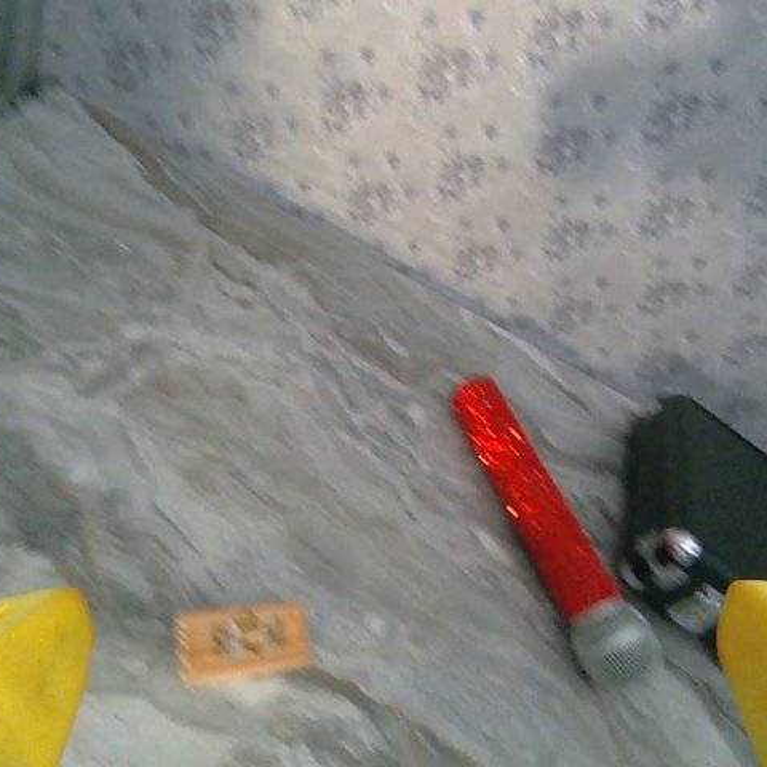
Q1. How far do the fingertips need to slide left or right to match up with the red cylinder at (537,504) (mm)? Use signs: + is right.
A1. +95

Q2. For this image, determine the depth of the red cylinder at (537,504). (in mm)
A2. 430

